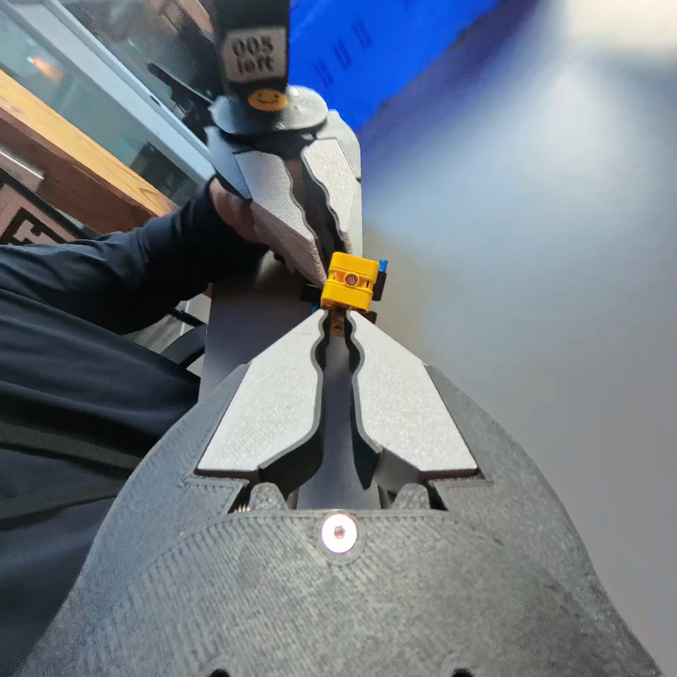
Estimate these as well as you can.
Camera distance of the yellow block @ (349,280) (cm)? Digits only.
13.5
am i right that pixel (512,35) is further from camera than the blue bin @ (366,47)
no
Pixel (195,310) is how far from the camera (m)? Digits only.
2.235
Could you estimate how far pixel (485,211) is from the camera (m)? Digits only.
0.180
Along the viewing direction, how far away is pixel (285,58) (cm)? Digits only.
18.3
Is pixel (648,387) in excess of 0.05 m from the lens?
yes
